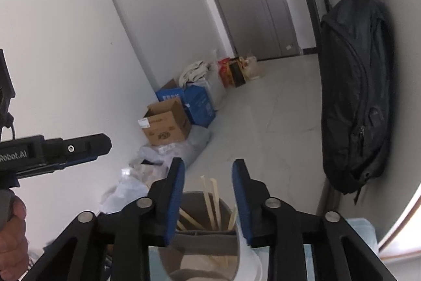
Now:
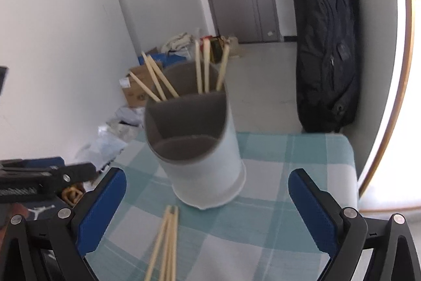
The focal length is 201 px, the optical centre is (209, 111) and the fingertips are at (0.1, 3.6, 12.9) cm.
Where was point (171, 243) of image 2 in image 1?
out of view
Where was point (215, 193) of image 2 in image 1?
out of view
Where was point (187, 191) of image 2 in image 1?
out of view
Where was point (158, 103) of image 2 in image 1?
[176, 234]
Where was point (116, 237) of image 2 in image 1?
out of view
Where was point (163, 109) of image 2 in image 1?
[179, 240]
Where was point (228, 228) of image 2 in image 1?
out of view
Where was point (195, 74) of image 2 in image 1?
[205, 208]
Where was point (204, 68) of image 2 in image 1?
[212, 203]
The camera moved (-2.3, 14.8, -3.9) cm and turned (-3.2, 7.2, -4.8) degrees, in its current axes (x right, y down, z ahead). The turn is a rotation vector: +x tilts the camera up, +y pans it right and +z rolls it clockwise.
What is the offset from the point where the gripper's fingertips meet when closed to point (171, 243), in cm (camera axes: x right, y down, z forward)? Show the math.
Same point in image 1: out of view, so can't triangulate
Estimated depth ≈ 21.9 cm
Right of the camera ≈ -5.0 cm
Down from the camera ≈ 17.4 cm
From the fingertips = (right, down, depth) - fingertips = (-5.0, 17.4, 21.9) - (0.1, 3.6, 12.9) = (-5.1, 13.8, 9.0) cm
Between the fingers? no
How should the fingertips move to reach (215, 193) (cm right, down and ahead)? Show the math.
Same point in image 1: out of view, so can't triangulate
Estimated depth ≈ 24.5 cm
Right of the camera ≈ 0.8 cm
Down from the camera ≈ 10.5 cm
From the fingertips = (right, down, depth) - fingertips = (0.8, 10.5, 24.5) - (0.1, 3.6, 12.9) = (0.7, 6.9, 11.6) cm
Between the fingers? no
